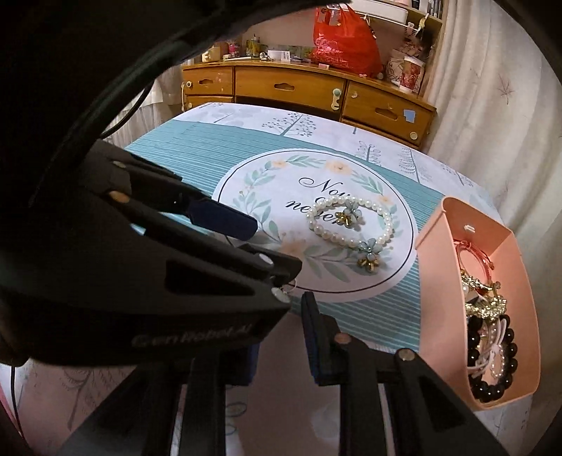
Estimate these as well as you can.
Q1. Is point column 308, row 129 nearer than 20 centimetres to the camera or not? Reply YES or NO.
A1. NO

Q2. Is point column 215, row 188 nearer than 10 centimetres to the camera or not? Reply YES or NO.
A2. NO

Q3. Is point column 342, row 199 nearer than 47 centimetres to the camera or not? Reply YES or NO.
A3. YES

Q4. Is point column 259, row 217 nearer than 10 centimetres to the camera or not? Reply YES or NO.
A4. NO

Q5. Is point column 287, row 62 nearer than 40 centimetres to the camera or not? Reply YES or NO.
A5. NO

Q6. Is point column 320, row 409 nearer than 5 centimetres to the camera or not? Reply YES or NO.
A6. NO

